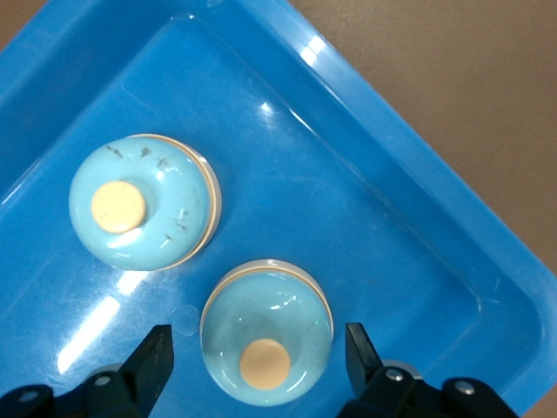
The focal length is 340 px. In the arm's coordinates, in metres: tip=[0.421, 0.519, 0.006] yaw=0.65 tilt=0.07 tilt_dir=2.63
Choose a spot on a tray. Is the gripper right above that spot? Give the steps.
Tray: at (335, 191)
Where the gripper would land: (258, 333)
Error right in the image ≈ 0.039 m
Error up in the image ≈ 0.068 m
Image right, in the arm's axes = (cos(yaw), sin(yaw)) = (cos(0.65), sin(0.65)) = (0.796, 0.605)
Image up, in the arm's axes = (-sin(yaw), cos(yaw)) = (-0.605, 0.796)
Move = error right · image right + error up · image up = 0.039 · (0.796, 0.605) + 0.068 · (-0.605, 0.796) = (-0.010, 0.078) m
Goal = tip + move = (0.421, 0.519) + (-0.010, 0.078) = (0.411, 0.597) m
Length of the move = √((-0.010)² + 0.078²) = 0.079 m
Lined up (within 0.02 m)? 0.079 ≥ 0.02, so no
